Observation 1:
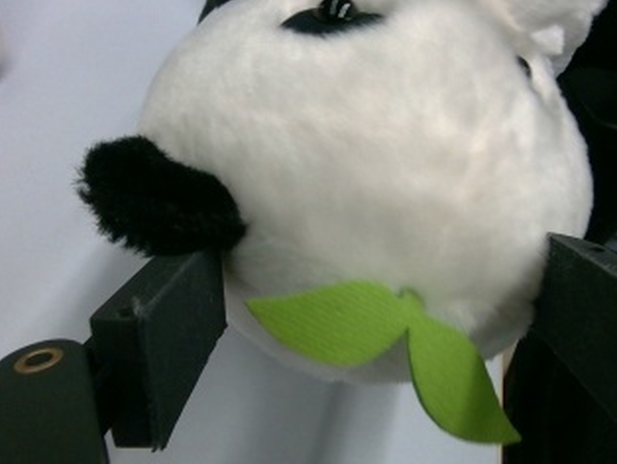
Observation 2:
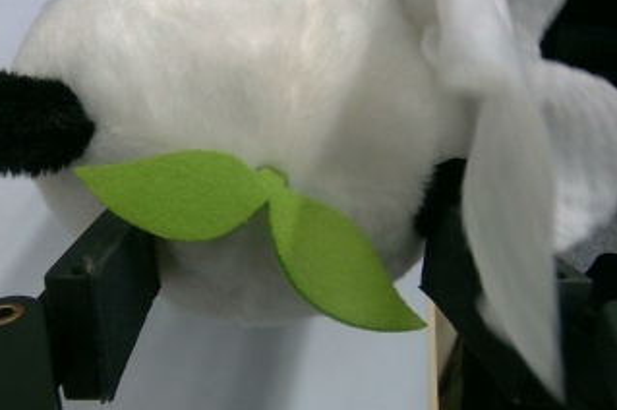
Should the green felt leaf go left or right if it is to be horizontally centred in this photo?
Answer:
right
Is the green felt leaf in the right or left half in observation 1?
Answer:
right
